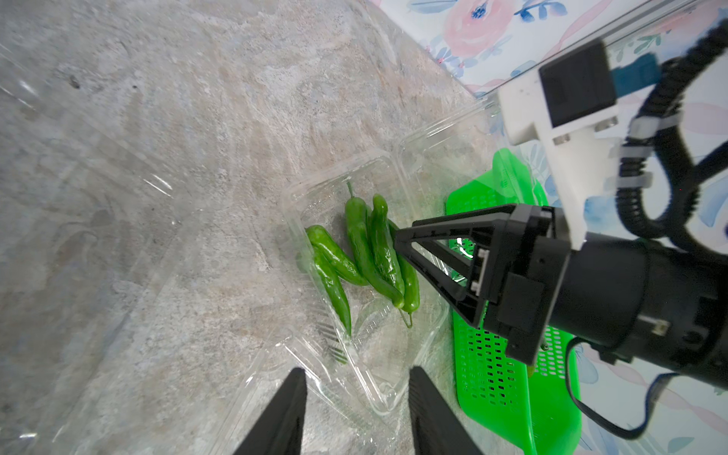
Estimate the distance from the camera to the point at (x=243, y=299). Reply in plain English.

The point at (x=243, y=299) lies at roughly 18.4 cm from the camera.

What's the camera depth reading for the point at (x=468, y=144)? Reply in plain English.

The distance from the camera to the point at (x=468, y=144) is 52.7 cm.

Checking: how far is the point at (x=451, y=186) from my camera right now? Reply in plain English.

Along the camera's viewing axis, the point at (x=451, y=186) is 44.1 cm out.

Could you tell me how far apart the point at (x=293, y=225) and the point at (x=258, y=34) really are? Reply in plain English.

Between the point at (x=293, y=225) and the point at (x=258, y=34), the distance is 16.5 cm.

